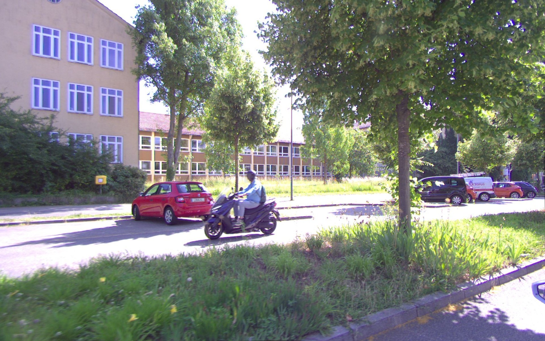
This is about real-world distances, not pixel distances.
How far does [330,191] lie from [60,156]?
2016 cm

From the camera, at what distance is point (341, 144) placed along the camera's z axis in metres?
34.8

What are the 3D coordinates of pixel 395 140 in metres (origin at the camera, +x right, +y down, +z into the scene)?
(2.29, -0.59, 5.30)

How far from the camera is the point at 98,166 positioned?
16.9 meters

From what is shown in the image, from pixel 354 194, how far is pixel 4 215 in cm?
2147

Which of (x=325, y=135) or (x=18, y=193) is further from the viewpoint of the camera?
(x=325, y=135)

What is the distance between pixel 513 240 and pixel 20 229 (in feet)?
43.4

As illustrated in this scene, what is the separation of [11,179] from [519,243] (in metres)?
20.2

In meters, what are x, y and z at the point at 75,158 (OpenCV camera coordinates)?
(-11.12, -0.73, 15.63)

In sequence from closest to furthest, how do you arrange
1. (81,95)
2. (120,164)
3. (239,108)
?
(239,108)
(120,164)
(81,95)

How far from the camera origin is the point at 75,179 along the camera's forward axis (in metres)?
15.4

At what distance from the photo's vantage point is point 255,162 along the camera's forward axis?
51690 mm

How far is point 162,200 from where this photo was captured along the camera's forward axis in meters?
9.63

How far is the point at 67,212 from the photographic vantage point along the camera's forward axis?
12.3 m

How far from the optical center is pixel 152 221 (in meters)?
10.7

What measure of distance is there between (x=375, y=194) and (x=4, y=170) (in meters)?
24.8

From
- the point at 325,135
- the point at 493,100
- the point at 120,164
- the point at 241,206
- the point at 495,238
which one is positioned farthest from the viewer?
the point at 325,135

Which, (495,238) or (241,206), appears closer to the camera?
(495,238)

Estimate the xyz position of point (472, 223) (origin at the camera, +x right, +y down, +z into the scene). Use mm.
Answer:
(4878, 1214, 6889)

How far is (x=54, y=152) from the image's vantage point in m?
15.5

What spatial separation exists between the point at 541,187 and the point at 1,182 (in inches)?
1777

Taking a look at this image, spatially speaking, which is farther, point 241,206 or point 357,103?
point 241,206

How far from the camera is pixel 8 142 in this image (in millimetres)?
13494
